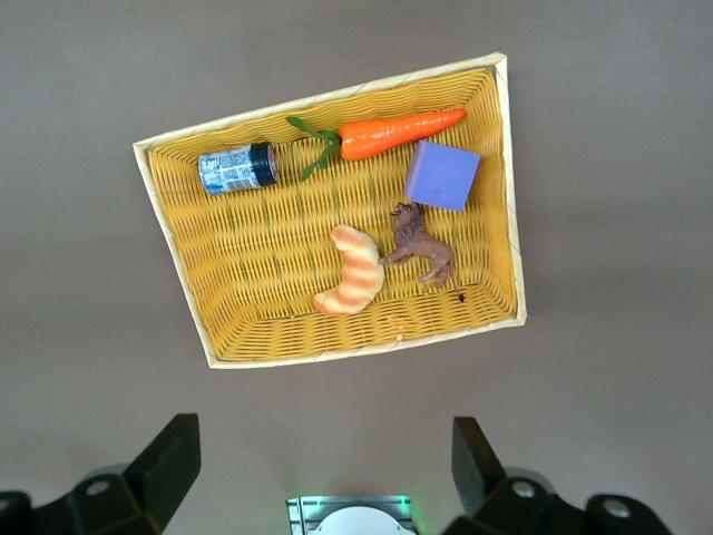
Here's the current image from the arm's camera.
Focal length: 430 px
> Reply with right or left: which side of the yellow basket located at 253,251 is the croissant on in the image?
Right.
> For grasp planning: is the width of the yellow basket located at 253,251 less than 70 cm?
Yes.
